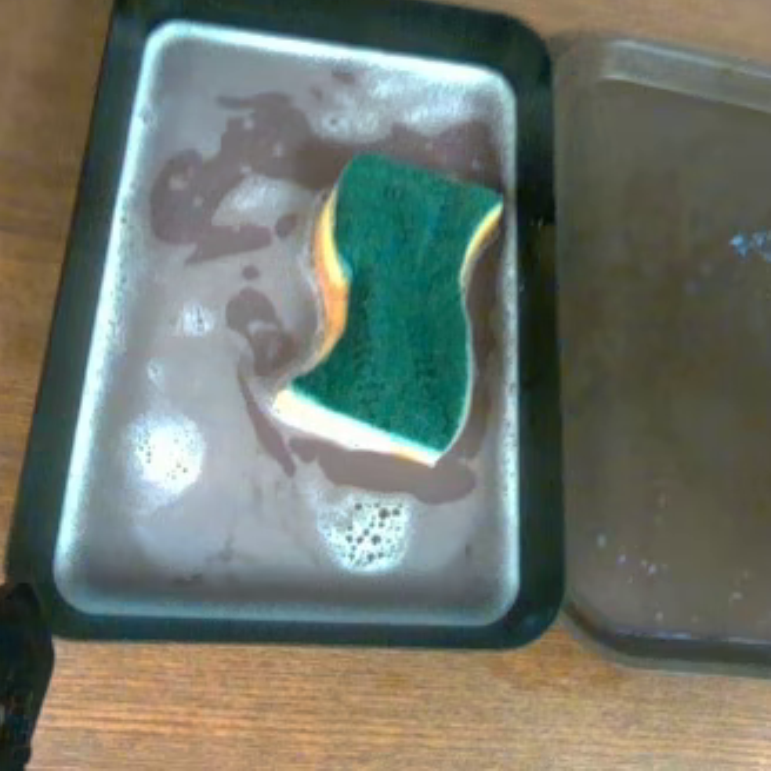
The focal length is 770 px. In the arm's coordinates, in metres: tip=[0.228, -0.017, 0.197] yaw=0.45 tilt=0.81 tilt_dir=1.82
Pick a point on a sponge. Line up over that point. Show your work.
Sponge: pixel (377, 396)
Where the gripper would land: (315, 613)
Error right in the image: about 0.016 m
Error up in the image: about 0.078 m
Image right, in the arm's axes = (cos(yaw), sin(yaw)) = (cos(0.45), sin(0.45)) = (0.900, 0.435)
Image up, in the arm's axes = (-sin(yaw), cos(yaw)) = (-0.435, 0.900)
Move = error right * image right + error up * image up = 0.016 * (0.900, 0.435) + 0.078 * (-0.435, 0.900) = (-0.020, 0.077) m
Target = tip + move = (0.228, -0.017) + (-0.020, 0.077) = (0.208, 0.060) m
Distance to move = sqrt((-0.020)^2 + 0.077^2) = 0.080 m
Lined up to begin with (within 0.02 m)? 0.080 >= 0.02, so no
